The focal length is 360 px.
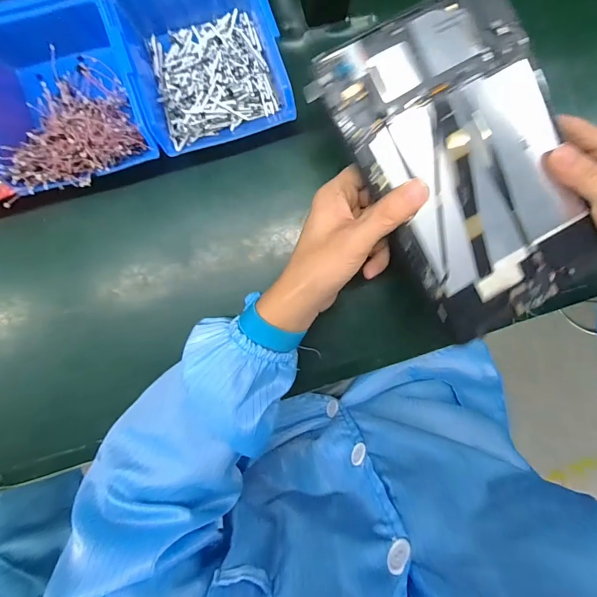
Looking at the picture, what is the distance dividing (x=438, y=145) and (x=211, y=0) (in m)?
0.27

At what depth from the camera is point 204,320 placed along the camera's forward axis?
335mm

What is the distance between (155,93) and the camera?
0.33 metres

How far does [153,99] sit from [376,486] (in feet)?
1.27

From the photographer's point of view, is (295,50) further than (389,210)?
Yes

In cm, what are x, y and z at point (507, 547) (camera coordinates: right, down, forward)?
(13.9, 16.0, 24.3)

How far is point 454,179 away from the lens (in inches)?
9.77

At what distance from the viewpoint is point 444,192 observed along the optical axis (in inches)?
9.89

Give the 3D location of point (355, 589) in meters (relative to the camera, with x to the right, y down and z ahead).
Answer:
(0.039, 0.180, 0.251)

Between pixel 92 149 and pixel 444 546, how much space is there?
40.7cm

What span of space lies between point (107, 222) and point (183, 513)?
26.1cm

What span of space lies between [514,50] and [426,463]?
0.35 meters

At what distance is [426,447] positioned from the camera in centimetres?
36.9

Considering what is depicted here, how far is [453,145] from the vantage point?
0.24m

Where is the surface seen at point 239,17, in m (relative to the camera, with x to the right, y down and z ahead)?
(-0.056, -0.279, 0.335)

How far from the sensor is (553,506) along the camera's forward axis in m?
0.26

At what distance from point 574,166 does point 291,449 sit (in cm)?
38.4

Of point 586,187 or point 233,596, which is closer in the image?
point 586,187

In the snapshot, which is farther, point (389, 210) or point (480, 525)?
point (480, 525)

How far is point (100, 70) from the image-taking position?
1.132 feet

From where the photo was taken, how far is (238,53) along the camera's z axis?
33.6 cm

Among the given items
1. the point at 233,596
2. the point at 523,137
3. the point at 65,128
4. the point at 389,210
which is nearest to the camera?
the point at 389,210

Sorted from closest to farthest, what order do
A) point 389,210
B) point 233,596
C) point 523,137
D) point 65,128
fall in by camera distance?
point 389,210 → point 523,137 → point 233,596 → point 65,128
